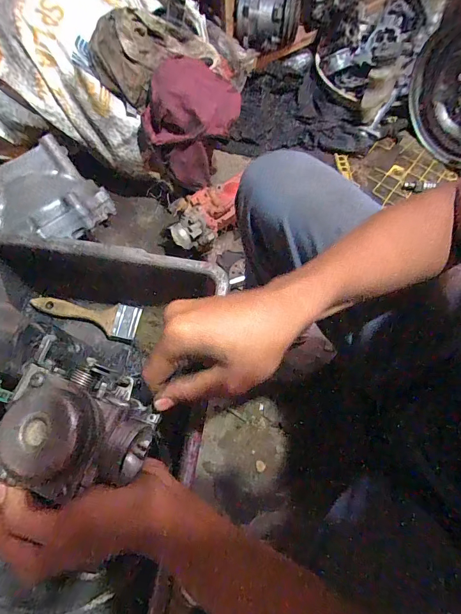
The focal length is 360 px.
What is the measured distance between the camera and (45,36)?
745mm

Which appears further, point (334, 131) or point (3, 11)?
point (334, 131)

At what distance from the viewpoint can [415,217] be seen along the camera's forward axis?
1.133ft

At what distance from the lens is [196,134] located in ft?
2.629

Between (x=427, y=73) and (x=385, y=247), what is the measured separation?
104.5 cm

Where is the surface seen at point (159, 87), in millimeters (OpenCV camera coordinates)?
(-150, -462, 748)

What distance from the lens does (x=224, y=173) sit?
3.454 feet

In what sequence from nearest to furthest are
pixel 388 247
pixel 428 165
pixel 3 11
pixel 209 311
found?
pixel 209 311 → pixel 388 247 → pixel 3 11 → pixel 428 165

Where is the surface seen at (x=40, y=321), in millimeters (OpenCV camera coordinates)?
(-256, 19, 481)

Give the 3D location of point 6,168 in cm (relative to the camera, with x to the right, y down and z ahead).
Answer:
(-36.2, -22.4, 57.6)

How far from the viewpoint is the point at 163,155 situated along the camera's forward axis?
0.840 m

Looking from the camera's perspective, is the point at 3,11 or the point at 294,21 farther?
the point at 294,21

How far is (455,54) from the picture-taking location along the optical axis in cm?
91.1

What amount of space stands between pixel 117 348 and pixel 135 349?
28mm

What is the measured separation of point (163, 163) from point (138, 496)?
787mm

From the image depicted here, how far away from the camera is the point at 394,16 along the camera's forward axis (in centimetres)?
112.3

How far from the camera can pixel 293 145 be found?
3.517ft

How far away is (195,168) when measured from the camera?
2.841 ft

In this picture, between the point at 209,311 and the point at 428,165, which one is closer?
the point at 209,311

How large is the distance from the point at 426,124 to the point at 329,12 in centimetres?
45.6

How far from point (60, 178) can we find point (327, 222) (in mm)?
455

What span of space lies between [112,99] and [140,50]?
11.7 cm

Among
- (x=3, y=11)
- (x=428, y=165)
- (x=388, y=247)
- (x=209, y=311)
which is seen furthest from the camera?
(x=428, y=165)
